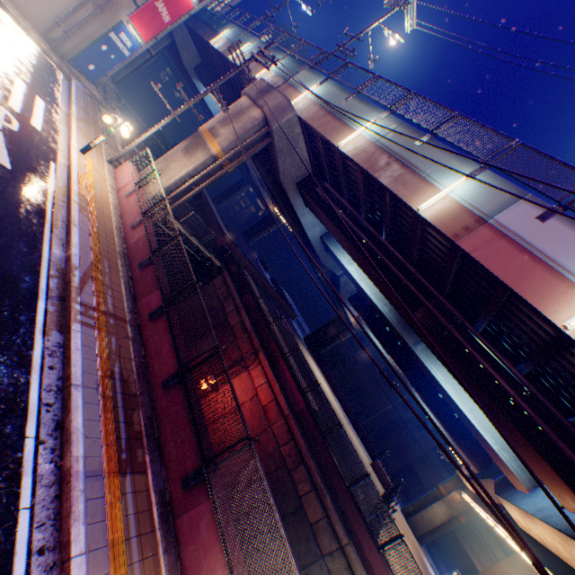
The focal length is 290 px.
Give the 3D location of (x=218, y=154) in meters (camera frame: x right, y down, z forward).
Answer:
(-3.54, -6.87, 14.80)

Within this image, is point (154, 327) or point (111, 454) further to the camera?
point (154, 327)

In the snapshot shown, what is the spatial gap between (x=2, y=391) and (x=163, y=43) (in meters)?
38.4

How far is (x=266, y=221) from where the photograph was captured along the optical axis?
2176 inches

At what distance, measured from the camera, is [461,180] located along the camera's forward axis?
9.39 metres

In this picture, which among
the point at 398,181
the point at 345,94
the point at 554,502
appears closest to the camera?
the point at 554,502

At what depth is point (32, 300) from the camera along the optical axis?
6234 mm

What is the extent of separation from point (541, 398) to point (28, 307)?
13.7m

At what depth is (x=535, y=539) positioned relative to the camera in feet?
38.7

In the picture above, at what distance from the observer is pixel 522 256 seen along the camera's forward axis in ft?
25.6

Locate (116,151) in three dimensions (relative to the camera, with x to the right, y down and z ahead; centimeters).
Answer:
(-959, -763, 1611)

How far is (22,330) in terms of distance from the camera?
5.63 metres

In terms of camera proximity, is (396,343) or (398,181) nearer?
(398,181)

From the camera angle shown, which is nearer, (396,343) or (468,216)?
(468,216)

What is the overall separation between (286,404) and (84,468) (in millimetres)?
12547

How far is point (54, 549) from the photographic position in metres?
4.12

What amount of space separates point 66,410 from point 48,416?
302 mm

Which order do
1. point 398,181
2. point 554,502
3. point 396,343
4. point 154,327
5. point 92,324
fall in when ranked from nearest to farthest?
1. point 554,502
2. point 92,324
3. point 154,327
4. point 398,181
5. point 396,343

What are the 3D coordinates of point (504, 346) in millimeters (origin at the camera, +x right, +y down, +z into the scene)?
(7482, 2029, 9914)

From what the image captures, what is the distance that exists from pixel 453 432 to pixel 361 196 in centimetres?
2070

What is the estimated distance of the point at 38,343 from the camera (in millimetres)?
5762

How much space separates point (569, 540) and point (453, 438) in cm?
1658

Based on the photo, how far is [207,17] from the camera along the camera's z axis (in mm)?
27672
